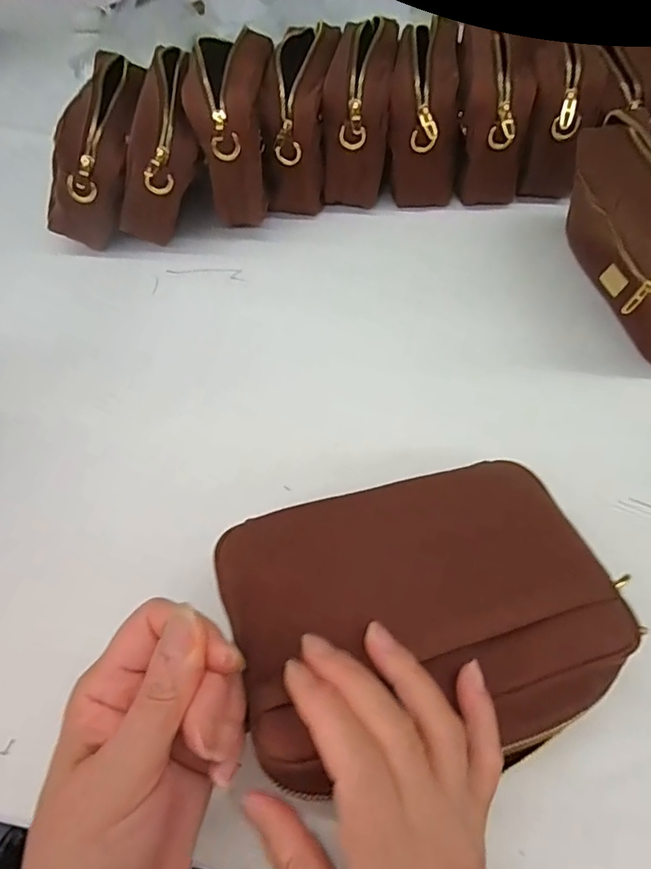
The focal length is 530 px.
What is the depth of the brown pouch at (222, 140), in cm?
51.4
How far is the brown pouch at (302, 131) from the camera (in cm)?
53.1
